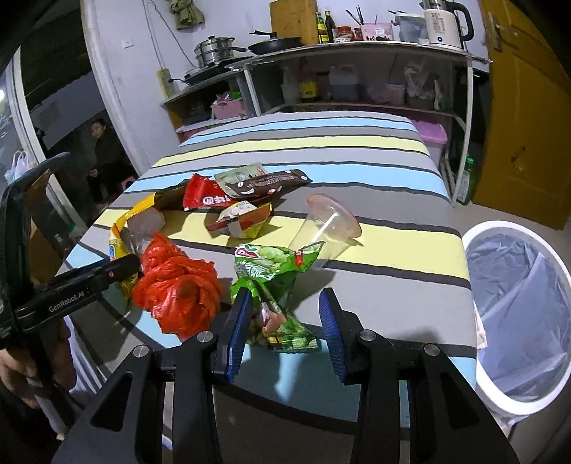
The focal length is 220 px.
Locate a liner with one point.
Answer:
(517, 300)

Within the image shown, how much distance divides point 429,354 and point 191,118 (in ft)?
5.402

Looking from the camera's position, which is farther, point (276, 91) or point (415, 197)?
point (276, 91)

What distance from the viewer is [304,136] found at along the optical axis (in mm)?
350

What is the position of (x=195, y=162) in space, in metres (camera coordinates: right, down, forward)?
(-0.171, -0.148, 0.381)

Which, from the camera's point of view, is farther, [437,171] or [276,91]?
[276,91]

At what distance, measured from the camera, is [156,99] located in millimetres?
1060

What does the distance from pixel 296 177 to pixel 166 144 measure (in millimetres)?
1484

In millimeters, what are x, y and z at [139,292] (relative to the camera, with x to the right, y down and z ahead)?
(-113, 41, 141)

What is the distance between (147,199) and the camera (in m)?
0.200

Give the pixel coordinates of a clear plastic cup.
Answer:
(328,225)

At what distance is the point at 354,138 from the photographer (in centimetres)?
30.4

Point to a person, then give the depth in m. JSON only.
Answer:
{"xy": [103, 157], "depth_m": 1.451}

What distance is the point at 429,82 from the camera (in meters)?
0.679

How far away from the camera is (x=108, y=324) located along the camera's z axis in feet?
0.494

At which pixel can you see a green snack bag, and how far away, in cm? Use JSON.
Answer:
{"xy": [278, 282], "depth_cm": 11.3}

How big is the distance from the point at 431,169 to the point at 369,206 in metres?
0.118

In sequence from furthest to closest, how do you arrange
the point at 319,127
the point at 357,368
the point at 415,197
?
1. the point at 319,127
2. the point at 415,197
3. the point at 357,368

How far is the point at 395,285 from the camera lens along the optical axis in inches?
5.15

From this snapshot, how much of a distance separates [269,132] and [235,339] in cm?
40.7

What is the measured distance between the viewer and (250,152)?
342 mm
